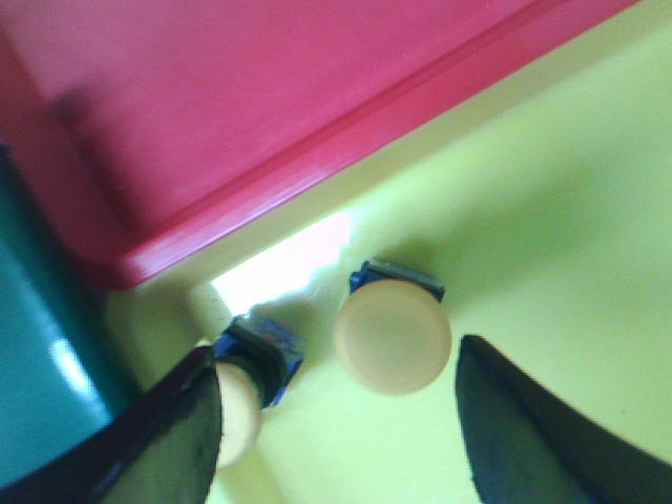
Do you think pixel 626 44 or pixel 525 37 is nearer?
pixel 525 37

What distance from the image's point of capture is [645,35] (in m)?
0.217

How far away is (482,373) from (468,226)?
0.479 feet

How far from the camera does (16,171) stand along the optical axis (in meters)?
0.203

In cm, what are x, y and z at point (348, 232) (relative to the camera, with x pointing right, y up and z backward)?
(0.7, 0.3, -24.3)

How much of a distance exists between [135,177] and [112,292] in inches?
2.31

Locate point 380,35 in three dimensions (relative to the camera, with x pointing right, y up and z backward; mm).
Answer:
(21, 91, -231)

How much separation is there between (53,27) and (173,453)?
0.778 feet

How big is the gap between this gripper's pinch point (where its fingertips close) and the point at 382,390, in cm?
5.8

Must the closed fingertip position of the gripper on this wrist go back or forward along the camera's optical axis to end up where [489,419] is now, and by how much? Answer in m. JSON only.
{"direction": "back", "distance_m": 0.021}

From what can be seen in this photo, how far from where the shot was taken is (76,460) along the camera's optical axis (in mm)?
73

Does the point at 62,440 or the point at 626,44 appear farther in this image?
the point at 626,44

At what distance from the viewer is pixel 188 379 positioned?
96 millimetres

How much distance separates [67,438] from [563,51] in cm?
24.6

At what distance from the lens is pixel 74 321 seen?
0.194 metres

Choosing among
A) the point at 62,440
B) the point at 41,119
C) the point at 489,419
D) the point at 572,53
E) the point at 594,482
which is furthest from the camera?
the point at 41,119

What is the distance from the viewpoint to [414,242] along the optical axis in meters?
0.239

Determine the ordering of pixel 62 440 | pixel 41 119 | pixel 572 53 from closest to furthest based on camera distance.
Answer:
pixel 62 440
pixel 572 53
pixel 41 119

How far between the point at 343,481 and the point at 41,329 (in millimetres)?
154

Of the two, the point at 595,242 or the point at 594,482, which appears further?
the point at 595,242

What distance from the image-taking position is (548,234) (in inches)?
9.08

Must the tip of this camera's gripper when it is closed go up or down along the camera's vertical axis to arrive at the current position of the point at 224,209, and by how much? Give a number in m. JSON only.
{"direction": "up", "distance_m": 0.045}

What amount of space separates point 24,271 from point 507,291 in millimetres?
197

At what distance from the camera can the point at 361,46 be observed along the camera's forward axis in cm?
23.2

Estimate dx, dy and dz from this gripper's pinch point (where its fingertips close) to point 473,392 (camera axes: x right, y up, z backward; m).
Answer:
(0.025, 0.002, 0.013)

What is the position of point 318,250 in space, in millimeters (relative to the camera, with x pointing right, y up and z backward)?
(-7, -5, -245)

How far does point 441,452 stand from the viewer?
0.246 metres
